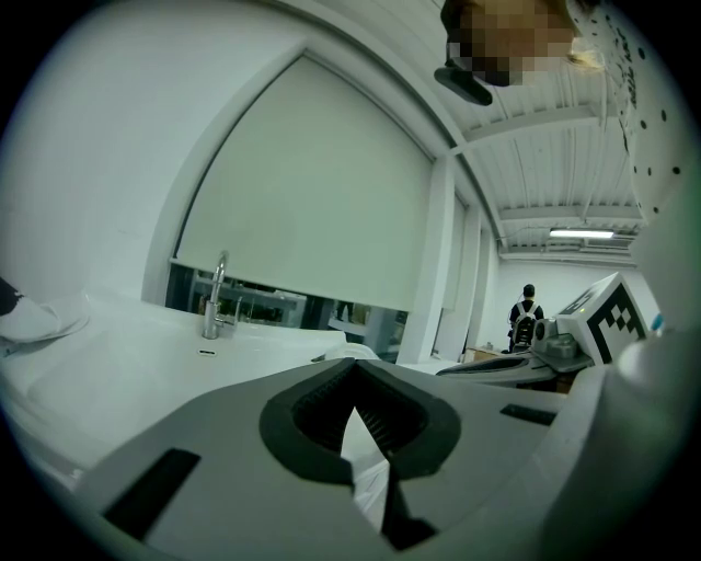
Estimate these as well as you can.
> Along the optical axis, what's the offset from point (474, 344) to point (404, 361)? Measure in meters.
-0.92
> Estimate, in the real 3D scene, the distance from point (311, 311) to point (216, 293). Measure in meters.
0.65
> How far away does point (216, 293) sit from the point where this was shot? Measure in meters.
0.39
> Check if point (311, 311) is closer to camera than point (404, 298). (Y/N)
Y
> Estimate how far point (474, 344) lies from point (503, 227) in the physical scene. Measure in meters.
2.13
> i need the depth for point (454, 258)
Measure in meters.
1.81
